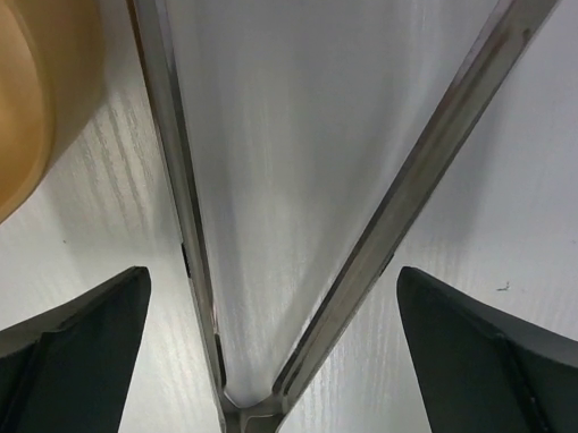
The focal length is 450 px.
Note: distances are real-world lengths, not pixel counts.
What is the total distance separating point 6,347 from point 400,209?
117mm

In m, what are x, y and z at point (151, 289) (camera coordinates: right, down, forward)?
(-0.052, 0.028, 0.167)

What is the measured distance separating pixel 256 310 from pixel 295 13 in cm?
10.8

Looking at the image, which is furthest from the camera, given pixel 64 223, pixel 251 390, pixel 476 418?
pixel 251 390

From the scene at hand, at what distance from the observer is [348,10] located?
0.379 ft

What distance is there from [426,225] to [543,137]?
0.04 meters

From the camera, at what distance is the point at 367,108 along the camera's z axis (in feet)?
0.43

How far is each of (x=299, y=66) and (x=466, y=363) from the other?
0.282 feet

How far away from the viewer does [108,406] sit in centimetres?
11.3

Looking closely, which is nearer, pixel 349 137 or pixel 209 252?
pixel 349 137

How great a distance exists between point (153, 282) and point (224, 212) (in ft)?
0.14

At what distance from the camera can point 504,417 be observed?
0.08 m

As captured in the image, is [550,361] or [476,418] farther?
[476,418]

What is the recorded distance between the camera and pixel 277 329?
0.18 meters

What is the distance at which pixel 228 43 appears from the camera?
0.12 metres

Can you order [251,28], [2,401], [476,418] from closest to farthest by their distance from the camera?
[2,401], [476,418], [251,28]

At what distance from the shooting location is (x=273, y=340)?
0.18m

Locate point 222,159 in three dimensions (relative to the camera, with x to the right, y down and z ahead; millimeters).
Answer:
(-21, -18, 138)

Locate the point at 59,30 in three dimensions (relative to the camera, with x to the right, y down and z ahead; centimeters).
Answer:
(-4.5, -3.6, 8.5)

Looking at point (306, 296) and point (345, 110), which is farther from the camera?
point (306, 296)

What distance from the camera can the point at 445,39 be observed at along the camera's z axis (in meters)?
0.12

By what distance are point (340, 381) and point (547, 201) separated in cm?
11.3

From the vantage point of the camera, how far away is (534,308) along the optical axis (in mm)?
178
